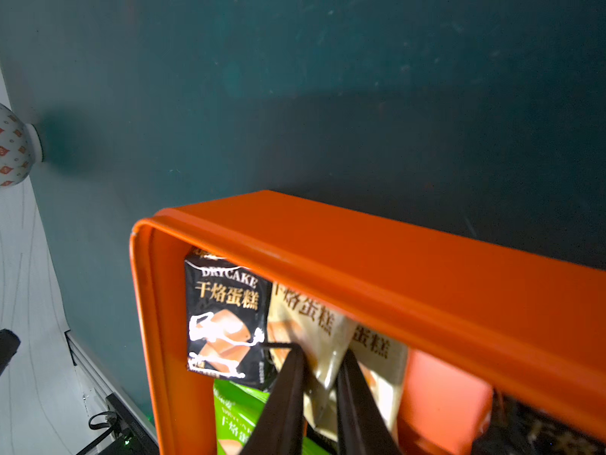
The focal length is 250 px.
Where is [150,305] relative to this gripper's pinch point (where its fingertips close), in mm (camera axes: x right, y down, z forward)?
(-68, -19, 15)

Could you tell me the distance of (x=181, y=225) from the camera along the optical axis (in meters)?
0.088

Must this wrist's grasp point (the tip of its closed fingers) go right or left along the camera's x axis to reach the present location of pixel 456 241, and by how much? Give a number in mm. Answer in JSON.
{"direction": "right", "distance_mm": 50}

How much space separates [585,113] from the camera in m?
0.066

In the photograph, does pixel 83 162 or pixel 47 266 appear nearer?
pixel 83 162

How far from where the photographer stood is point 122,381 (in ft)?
1.183

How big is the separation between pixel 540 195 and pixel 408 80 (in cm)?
5.4

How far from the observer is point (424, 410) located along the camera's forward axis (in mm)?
110

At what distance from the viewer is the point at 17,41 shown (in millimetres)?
321

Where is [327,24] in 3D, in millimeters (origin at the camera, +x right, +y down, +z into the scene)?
(10, -77, 103)

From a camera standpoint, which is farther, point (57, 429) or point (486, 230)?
point (57, 429)

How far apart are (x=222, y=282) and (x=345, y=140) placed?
78mm

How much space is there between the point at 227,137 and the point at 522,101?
133mm

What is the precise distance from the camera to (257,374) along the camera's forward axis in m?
0.113

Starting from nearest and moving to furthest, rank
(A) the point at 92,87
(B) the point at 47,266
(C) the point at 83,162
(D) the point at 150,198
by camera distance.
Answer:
(D) the point at 150,198, (A) the point at 92,87, (C) the point at 83,162, (B) the point at 47,266

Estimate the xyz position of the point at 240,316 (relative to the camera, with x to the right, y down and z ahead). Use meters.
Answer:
(-0.027, 0.036, 0.112)

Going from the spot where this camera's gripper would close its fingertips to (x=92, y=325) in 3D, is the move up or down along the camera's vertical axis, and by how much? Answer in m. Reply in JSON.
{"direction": "down", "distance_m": 0.086}

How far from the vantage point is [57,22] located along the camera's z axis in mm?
248

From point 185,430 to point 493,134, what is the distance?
0.630 feet

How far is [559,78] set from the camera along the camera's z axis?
0.068m

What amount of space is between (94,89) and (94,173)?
0.079m

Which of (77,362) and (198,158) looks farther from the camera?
(77,362)

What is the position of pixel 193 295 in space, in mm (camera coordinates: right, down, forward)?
(-49, 29, 117)

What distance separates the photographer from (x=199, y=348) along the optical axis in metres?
0.121

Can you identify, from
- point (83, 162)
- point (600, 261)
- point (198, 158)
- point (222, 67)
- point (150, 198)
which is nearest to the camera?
point (600, 261)

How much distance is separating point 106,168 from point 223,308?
0.224 m

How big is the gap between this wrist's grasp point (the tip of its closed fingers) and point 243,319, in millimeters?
35
